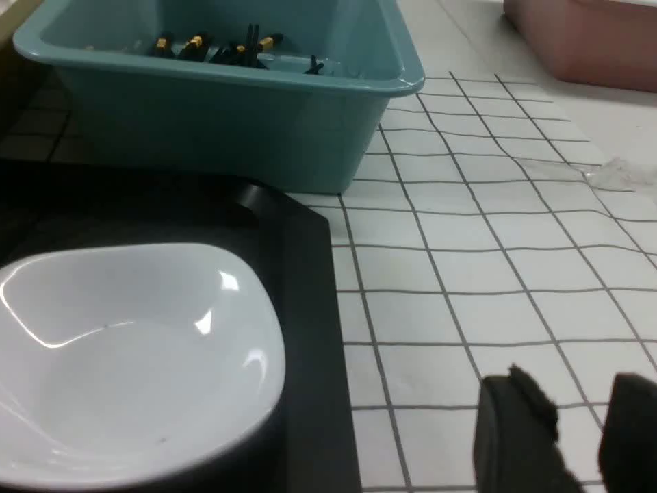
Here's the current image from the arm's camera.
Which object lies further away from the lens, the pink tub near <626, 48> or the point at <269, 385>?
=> The pink tub near <626, 48>.
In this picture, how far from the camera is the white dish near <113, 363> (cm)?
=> 27.4 centimeters.
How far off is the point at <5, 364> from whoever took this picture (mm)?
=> 255 millimeters.
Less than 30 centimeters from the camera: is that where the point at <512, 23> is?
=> No.
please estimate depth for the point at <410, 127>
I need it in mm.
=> 510 millimeters.
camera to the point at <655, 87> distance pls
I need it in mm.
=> 621 millimeters.
